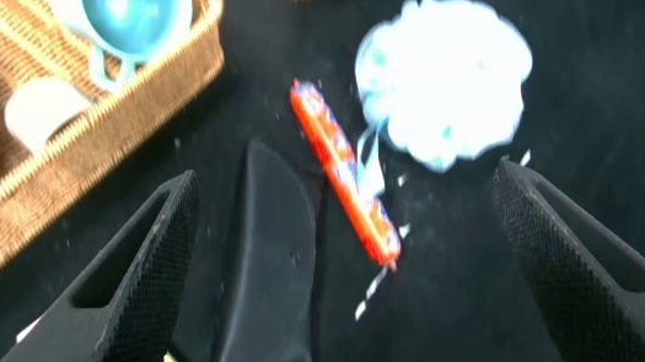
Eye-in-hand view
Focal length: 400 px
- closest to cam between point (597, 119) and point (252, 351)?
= point (252, 351)
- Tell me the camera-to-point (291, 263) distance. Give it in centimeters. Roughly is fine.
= 27
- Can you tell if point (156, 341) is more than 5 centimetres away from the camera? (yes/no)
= yes
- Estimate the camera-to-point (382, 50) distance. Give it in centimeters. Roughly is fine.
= 31
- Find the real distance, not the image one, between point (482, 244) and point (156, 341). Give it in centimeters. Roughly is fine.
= 31
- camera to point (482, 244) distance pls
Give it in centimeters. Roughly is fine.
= 34
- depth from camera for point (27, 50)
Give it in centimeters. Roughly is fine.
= 32
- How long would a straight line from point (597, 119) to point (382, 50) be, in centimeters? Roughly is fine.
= 26
